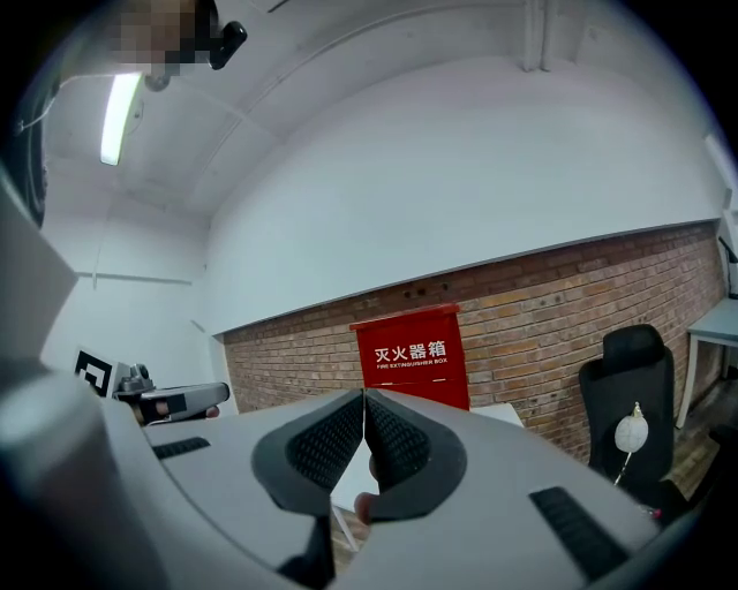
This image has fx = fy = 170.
- Need depth of the box at (414, 357) from the camera.
- 48.8 cm.
- hey which is further back, pixel (291, 274) or pixel (240, 204)
- Pixel (240, 204) is farther.
- Now determine: pixel (271, 347) or pixel (479, 272), which is farther from the camera?
- Looks like pixel (271, 347).
- Measure how far pixel (479, 272) and the box at (414, 357) are from each other.
- I get 52.2 cm.
- Given 70 cm, is pixel (322, 362) nearer the camera than that? Return a boolean.
- false
- Please verify whether the lens is less than 49 cm from pixel (472, 256). Return a boolean.
- false
